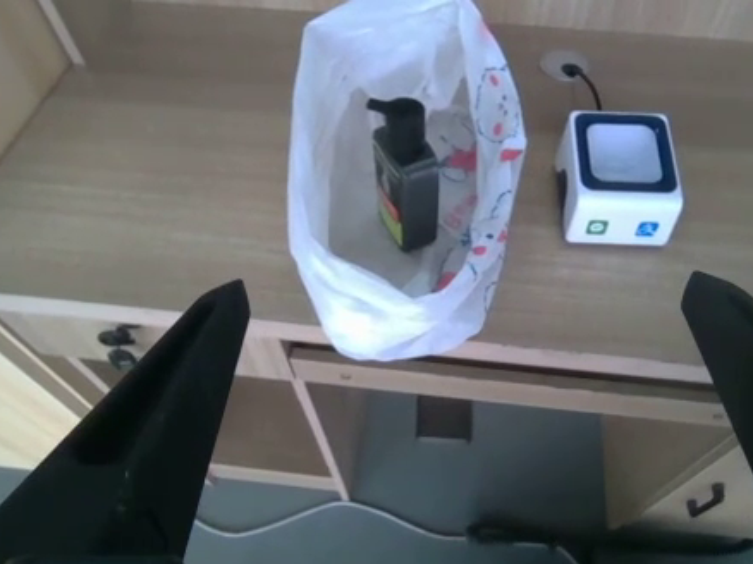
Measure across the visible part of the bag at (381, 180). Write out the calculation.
True size ≈ 18.8 cm
Opposite edges: (289, 180), (518, 180)
Apparent size = 518 − 289 = 229 px
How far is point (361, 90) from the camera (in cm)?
59.4
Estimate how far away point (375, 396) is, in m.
1.240
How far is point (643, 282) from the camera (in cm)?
51.3
